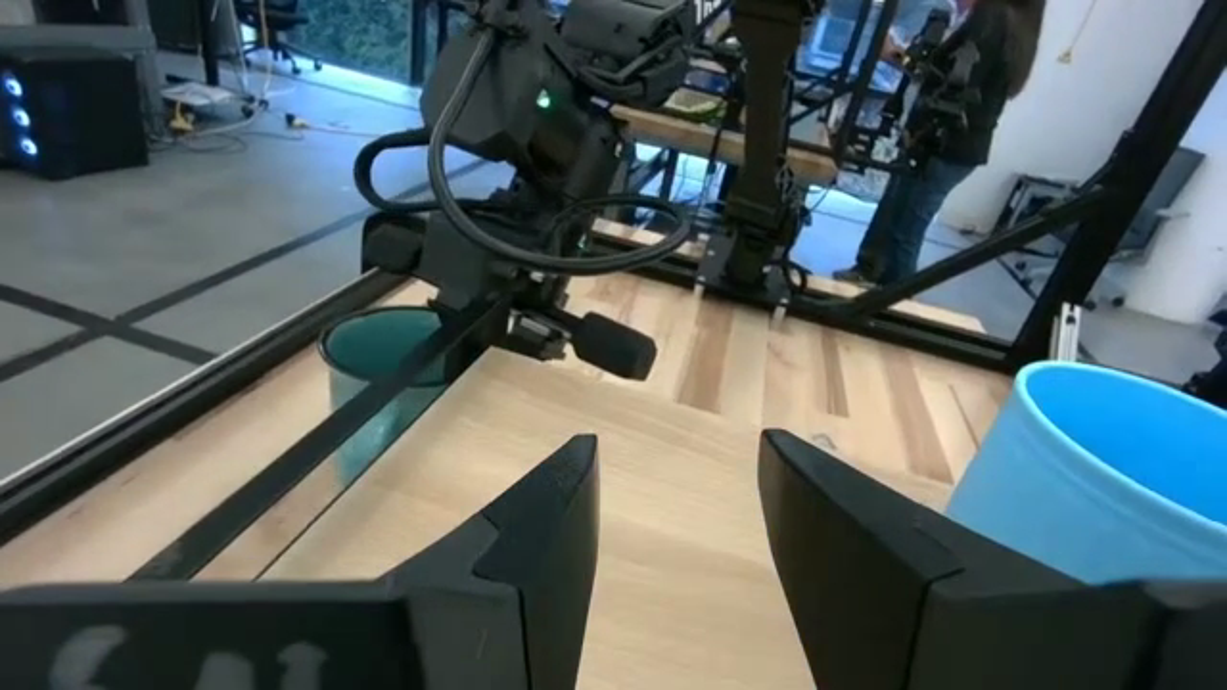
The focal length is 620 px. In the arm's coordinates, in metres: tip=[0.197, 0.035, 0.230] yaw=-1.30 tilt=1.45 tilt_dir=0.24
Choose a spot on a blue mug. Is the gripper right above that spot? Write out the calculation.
Blue mug: pixel (1093, 487)
Where the gripper would land: below the picture
Offset right in the picture ≈ 0.111 m
Offset up in the picture ≈ 0.030 m
Picture right, in the arm's axes = (cos(yaw), sin(yaw)) = (cos(-1.30), sin(-1.30)) = (0.267, -0.964)
Picture up, in the arm's axes = (-sin(yaw), cos(yaw)) = (0.964, 0.267)
Move = offset right · picture right + offset up · picture up = 0.111 · (0.267, -0.964) + 0.030 · (0.964, 0.267) = (0.059, -0.099) m
Goal = tip + move = (0.197, 0.035) + (0.059, -0.099) = (0.256, -0.064) m
Length of the move = √(0.059² + (-0.099)²) = 0.115 m
Lined up (within 0.02 m)? 0.115 ≥ 0.02, so no
